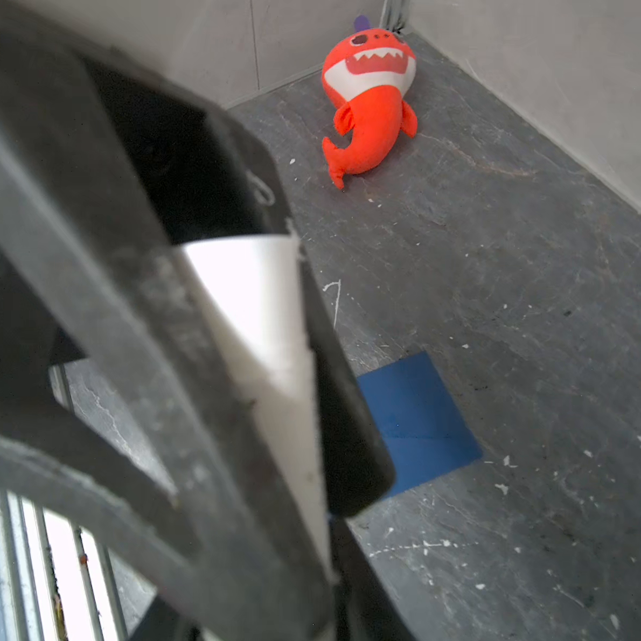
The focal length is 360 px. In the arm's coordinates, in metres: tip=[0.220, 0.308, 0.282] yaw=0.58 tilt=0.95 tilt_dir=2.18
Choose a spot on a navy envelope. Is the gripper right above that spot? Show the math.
Navy envelope: pixel (423, 425)
Going straight down, the gripper lands at: (284, 527)
Gap right in the image: about 0.141 m
Gap up in the image: about 0.084 m
Image right, in the arm's axes = (cos(yaw), sin(yaw)) = (cos(0.58), sin(0.58)) = (0.836, 0.548)
Image up, in the arm's axes = (-sin(yaw), cos(yaw)) = (-0.548, 0.836)
Move = gap right * image right + gap up * image up = 0.141 * (0.836, 0.548) + 0.084 * (-0.548, 0.836) = (0.072, 0.147) m
New position = tip + move = (0.220, 0.308) + (0.072, 0.147) = (0.292, 0.455) m
Distance to move = sqrt(0.072^2 + 0.147^2) = 0.164 m
Lined up (within 0.02 m)? 0.164 >= 0.02, so no
